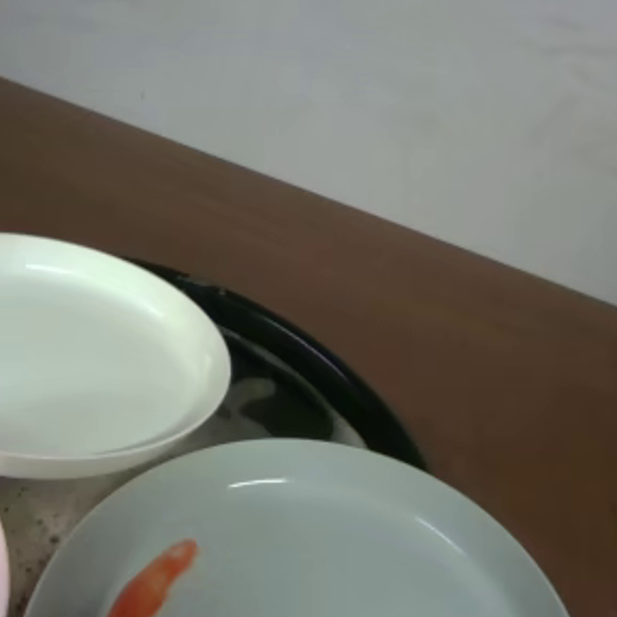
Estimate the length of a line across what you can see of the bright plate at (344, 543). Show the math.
True size ≈ 18.1 cm
Edge pixels: (71, 535), (509, 535)
Size in the image = 509 - 71 = 438 px
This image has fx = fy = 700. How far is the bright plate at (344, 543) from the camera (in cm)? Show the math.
Distance = focal length * true size / size in the image = 700 * 18.1 / 438 = 28.9 cm
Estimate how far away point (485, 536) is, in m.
0.297
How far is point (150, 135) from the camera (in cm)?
67.7
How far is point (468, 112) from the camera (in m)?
0.582
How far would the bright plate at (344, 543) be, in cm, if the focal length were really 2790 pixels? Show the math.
Distance = focal length * true size / size in the image = 2790 * 18.1 / 438 = 115.3 cm
